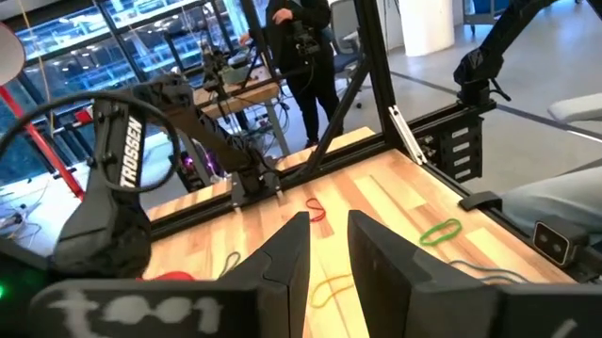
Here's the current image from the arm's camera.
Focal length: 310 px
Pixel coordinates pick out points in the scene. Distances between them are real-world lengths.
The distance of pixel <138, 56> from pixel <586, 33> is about 18.4 ft.
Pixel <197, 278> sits 1.9 ft from the camera.
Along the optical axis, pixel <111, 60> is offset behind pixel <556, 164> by 7.1 ft.
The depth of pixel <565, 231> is 1.2 ft.
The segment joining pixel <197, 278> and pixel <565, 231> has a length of 1.9 ft.
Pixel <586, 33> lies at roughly 12.1 ft from the camera.
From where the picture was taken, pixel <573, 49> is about 11.0 ft away.
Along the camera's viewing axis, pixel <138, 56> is 13.1 ft out.
